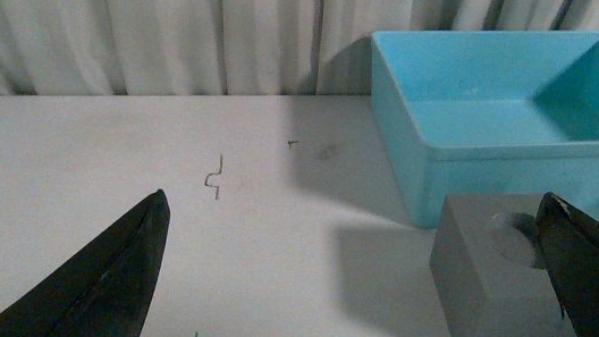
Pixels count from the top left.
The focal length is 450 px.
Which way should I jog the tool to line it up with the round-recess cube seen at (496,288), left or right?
right
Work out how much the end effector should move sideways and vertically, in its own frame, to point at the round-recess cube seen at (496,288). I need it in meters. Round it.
right: 0.11 m, down: 0.16 m
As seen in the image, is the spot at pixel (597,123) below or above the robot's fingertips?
above
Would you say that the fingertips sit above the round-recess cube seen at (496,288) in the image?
yes
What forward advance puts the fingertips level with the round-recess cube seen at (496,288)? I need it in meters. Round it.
0.10 m
